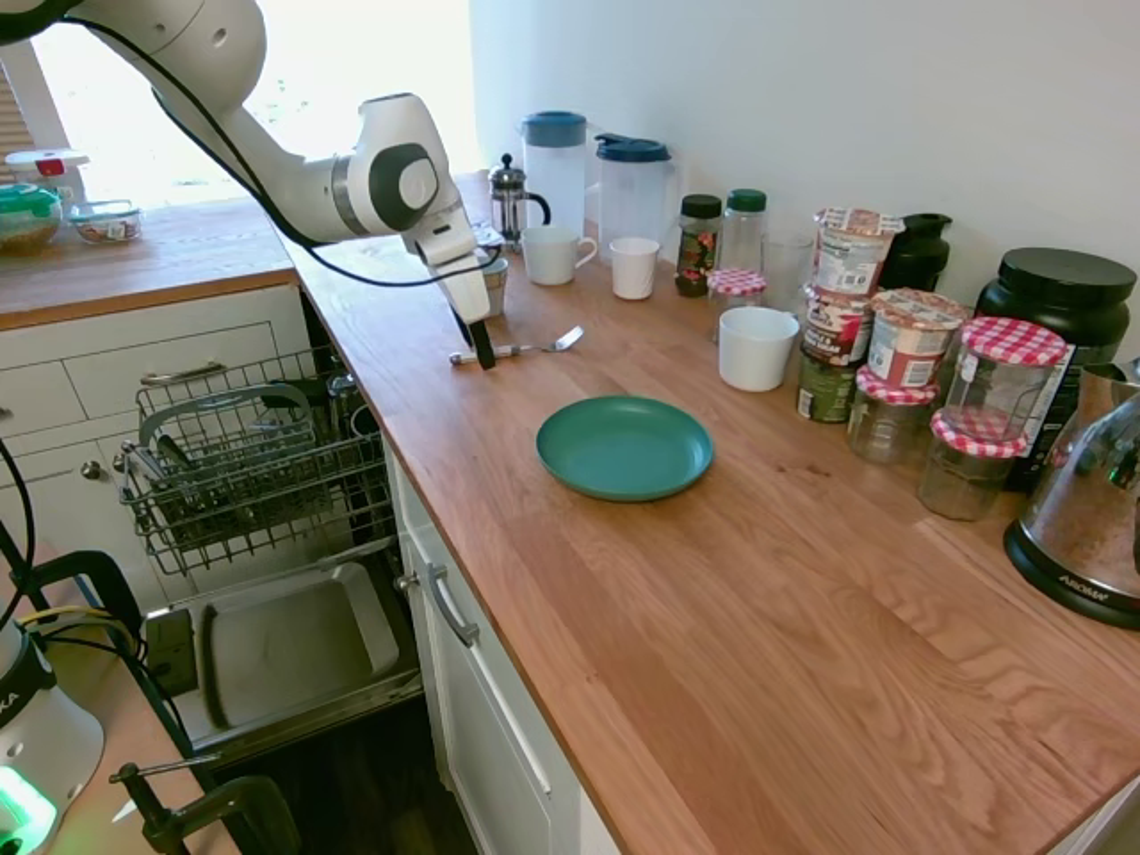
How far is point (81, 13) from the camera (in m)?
0.48
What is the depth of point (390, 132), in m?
0.74
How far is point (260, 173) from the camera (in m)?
0.71
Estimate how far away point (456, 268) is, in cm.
80.9
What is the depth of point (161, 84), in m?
0.55
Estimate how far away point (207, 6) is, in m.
0.51
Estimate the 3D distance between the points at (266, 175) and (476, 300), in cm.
25.5
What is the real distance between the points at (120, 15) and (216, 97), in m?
0.09
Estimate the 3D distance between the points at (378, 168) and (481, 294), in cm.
18.4
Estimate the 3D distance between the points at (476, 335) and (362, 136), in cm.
26.9
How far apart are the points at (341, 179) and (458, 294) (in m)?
0.18
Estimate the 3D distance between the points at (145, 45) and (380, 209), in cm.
24.5
